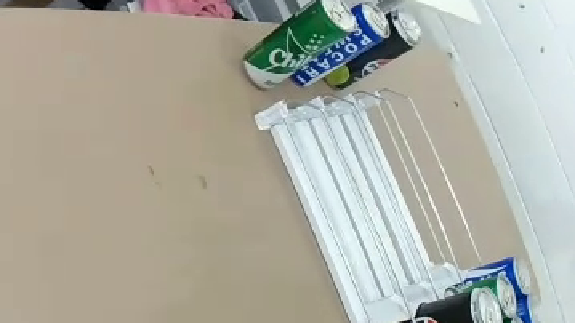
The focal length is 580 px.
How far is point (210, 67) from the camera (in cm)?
60.8
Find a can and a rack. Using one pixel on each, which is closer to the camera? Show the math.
Can: pixel (324, 23), depth ≈ 56.7 cm
Rack: pixel (365, 197), depth ≈ 72.4 cm
Depths: 56.7 < 72.4
Answer: can
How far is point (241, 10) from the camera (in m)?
2.169
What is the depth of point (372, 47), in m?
0.701
